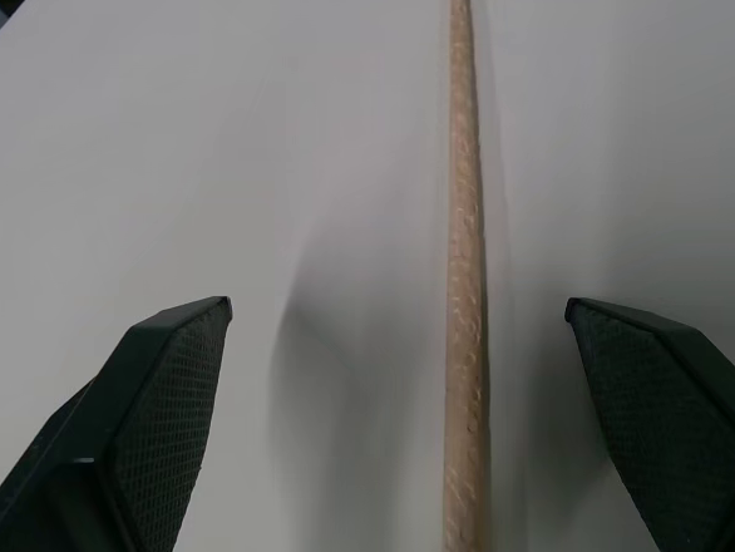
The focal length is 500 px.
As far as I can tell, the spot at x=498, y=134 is one hundred twenty-two millimetres from the camera.
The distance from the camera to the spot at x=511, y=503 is eighty-eight millimetres.
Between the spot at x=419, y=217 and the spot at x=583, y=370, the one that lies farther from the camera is the spot at x=419, y=217.
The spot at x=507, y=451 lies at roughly ninety-two millimetres from the camera.
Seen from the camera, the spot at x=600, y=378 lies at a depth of eighty-six millimetres.
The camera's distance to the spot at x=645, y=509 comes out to seventy-five millimetres.
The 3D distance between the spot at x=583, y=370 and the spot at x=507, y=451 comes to twenty-one millimetres.
